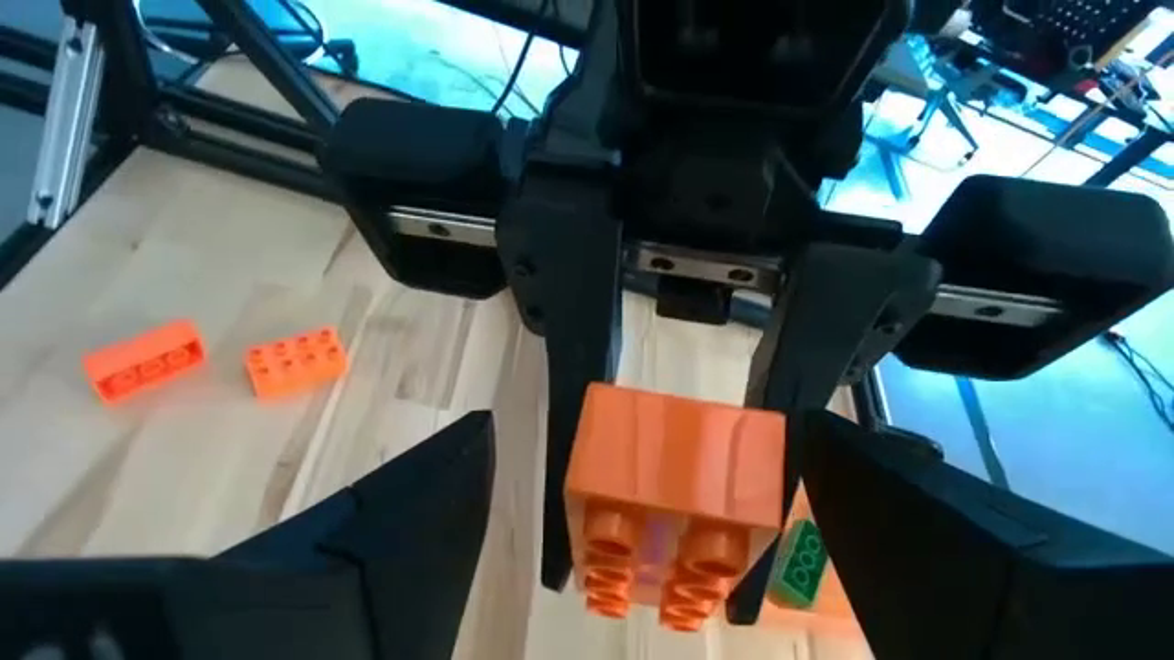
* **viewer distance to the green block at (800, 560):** 474 mm
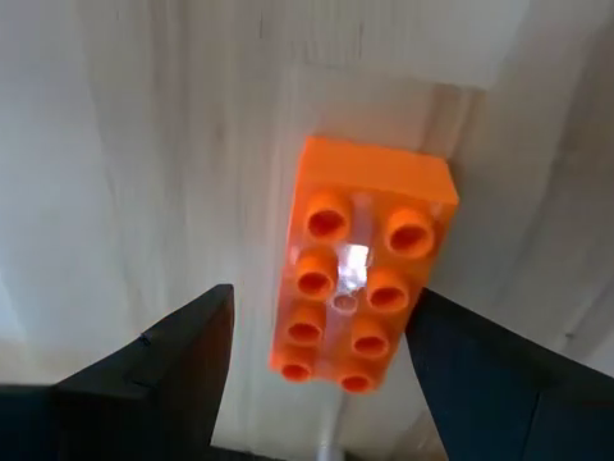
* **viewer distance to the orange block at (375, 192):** 77 mm
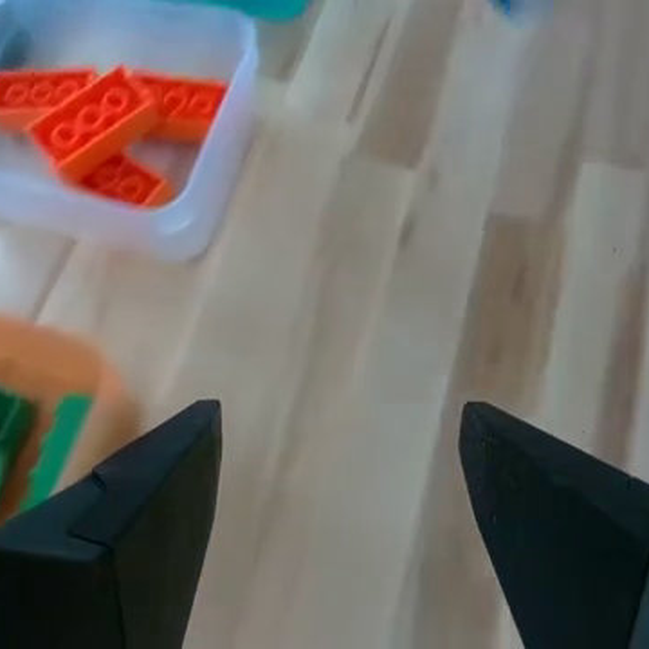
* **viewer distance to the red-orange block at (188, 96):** 334 mm
